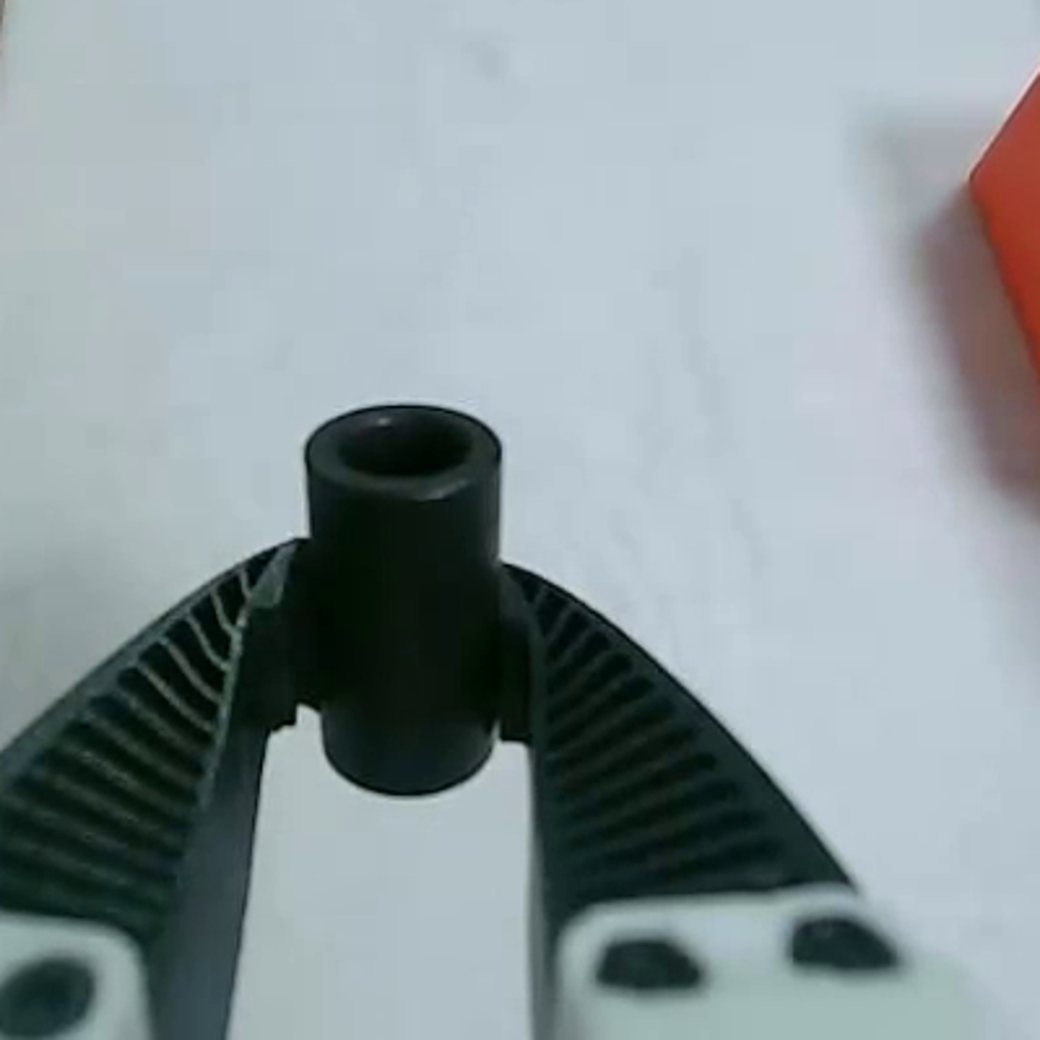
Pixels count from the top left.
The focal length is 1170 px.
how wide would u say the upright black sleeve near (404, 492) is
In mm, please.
22 mm
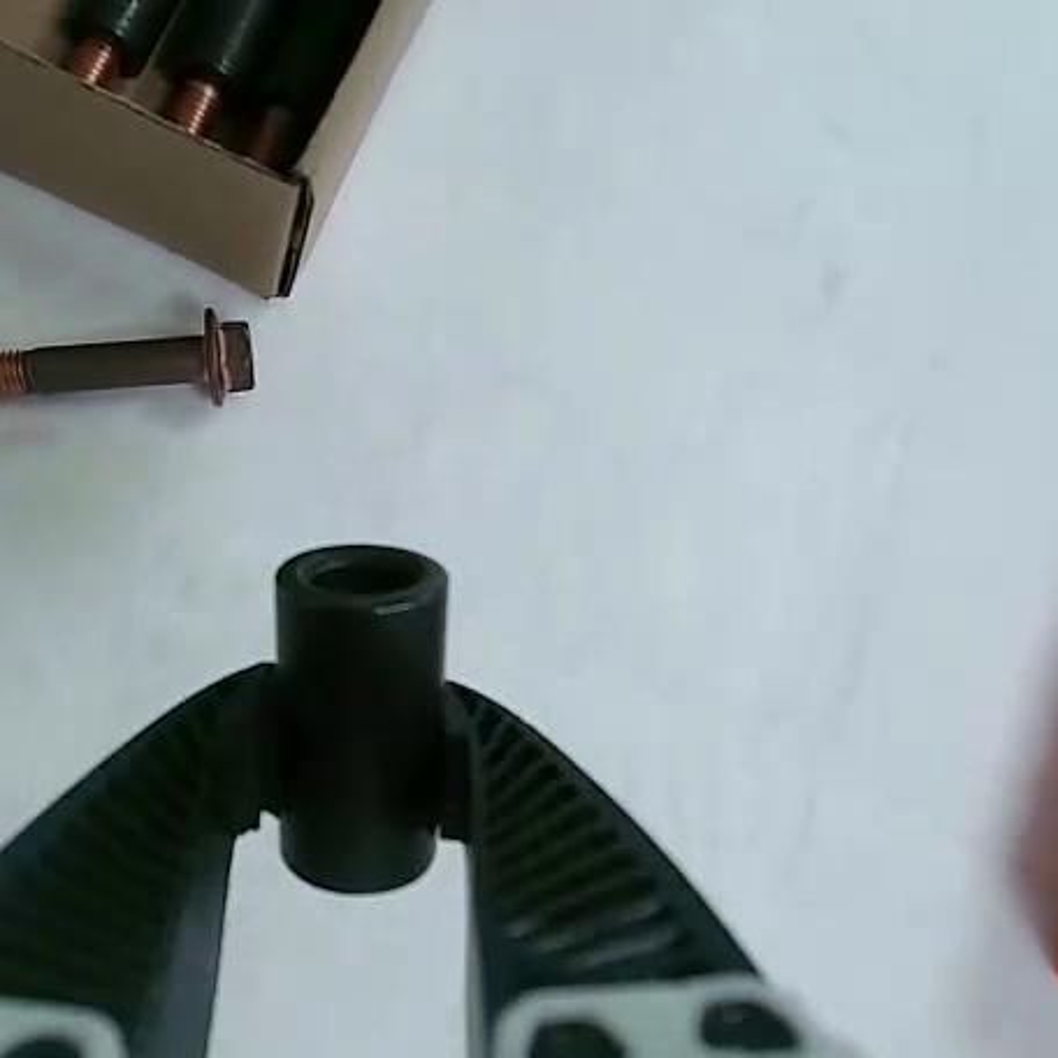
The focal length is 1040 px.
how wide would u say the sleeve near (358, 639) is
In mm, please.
23 mm
